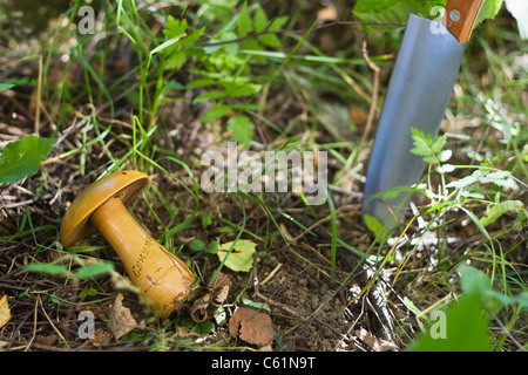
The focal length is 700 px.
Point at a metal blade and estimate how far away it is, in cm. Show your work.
Position in the image: (410, 110)
Opposite edges: (377, 216), (438, 24)
Size in pixels = sqrt((438 - 377)^2 + (216 - 24)^2) = 201 px
True size ≈ 15.5 cm
Distance = focal length * true size / size in pixels = 700 * 15.5 / 201 = 54.0 cm
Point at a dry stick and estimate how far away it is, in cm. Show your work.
Position in the image: (373, 96)
Opposite edges: (360, 150), (365, 40)
Size in pixels = sqrt((365 - 360)^2 + (150 - 40)^2) = 110 px
True size ≈ 10.7 cm
Distance = focal length * true size / size in pixels = 700 * 10.7 / 110 = 68.1 cm
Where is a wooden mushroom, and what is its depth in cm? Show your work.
Position in the image: (128, 239)
Opposite edges: (87, 188), (181, 301)
Size in pixels = sqrt((181 - 87)^2 + (301 - 188)^2) = 147 px
True size ≈ 10.5 cm
Distance = focal length * true size / size in pixels = 700 * 10.5 / 147 = 50.0 cm
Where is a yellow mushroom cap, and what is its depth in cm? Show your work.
Position in the image: (96, 200)
Opposite edges: (61, 233), (137, 171)
Size in pixels = sqrt((137 - 61)^2 + (233 - 171)^2) = 98 px
True size ≈ 6.9 cm
Distance = focal length * true size / size in pixels = 700 * 6.9 / 98 = 49.3 cm
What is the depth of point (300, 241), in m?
0.566
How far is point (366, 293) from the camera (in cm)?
51.2
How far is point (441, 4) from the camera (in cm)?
50.7
